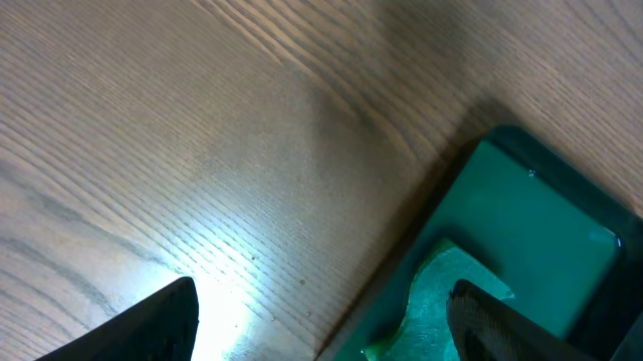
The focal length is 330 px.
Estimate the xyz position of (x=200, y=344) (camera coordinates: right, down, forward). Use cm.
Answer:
(-10.2, 13.5, 26.7)

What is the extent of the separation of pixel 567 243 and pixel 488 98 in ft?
0.48

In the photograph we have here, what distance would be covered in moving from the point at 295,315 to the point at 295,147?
0.14 meters

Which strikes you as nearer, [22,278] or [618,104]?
[22,278]

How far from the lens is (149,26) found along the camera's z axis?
0.26 meters

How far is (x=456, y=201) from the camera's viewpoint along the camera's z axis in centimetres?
27.8

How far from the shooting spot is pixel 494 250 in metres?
0.28

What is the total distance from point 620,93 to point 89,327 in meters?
0.50

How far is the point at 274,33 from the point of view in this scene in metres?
0.27

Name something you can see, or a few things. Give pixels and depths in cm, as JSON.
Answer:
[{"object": "sponge", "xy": [441, 291], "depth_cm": 25.4}]

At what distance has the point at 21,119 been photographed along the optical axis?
0.25 m

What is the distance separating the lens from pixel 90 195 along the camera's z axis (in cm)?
25.8

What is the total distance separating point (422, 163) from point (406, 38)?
0.353 ft

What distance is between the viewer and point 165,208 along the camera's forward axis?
0.863 ft

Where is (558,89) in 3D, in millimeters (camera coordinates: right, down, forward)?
(208, -81, 287)

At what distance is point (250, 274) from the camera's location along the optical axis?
269 millimetres
